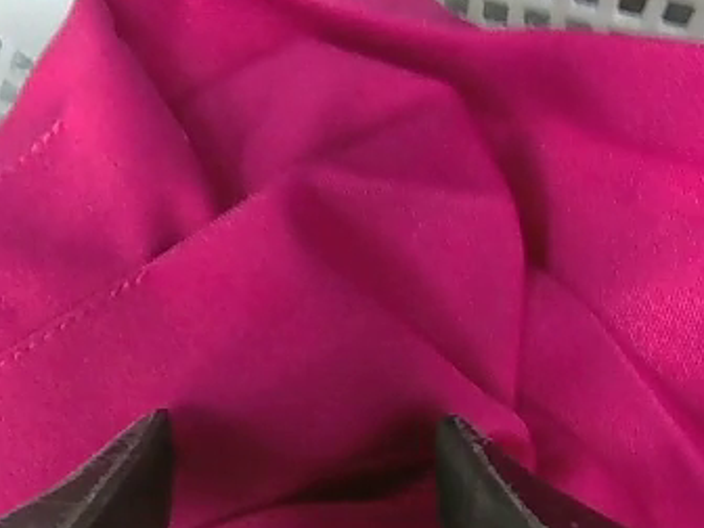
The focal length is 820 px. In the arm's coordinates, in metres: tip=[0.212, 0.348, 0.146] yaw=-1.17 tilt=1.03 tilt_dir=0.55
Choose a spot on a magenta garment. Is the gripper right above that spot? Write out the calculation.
Magenta garment: at (654, 300)
Where the gripper would land: (304, 436)
Gap right in the picture: about 0.066 m
Gap up in the picture: about 0.027 m
Picture right, in the arm's axes = (cos(yaw), sin(yaw)) = (cos(-1.17), sin(-1.17)) = (0.390, -0.921)
Picture up, in the arm's axes = (-sin(yaw), cos(yaw)) = (0.921, 0.390)
Move = gap right * picture right + gap up * picture up = 0.066 * (0.390, -0.921) + 0.027 * (0.921, 0.390) = (0.051, -0.050) m
Goal = tip + move = (0.212, 0.348) + (0.051, -0.050) = (0.263, 0.298) m
Distance to move = sqrt(0.051^2 + (-0.050)^2) = 0.071 m
Lined up (within 0.02 m)? 0.071 >= 0.02, so no
